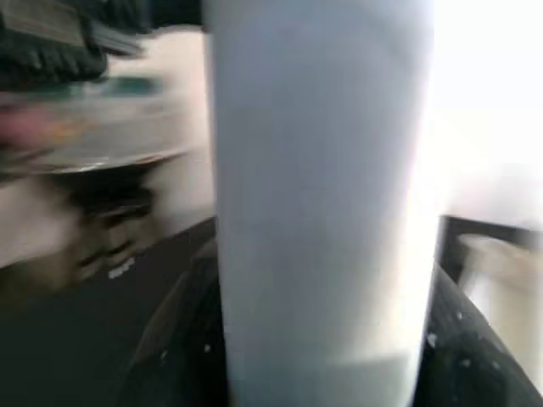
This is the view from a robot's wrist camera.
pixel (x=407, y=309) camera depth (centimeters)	5.6
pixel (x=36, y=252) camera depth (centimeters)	79.3
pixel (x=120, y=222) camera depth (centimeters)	91.6
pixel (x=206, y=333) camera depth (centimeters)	5.6
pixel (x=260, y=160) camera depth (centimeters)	5.5
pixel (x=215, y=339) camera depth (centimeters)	5.7
